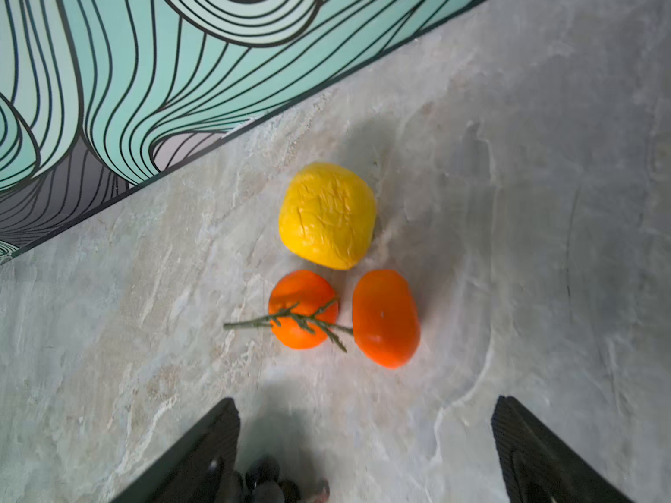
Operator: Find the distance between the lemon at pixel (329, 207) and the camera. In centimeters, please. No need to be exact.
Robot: 14
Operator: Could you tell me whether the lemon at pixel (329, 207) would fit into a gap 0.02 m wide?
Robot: No.
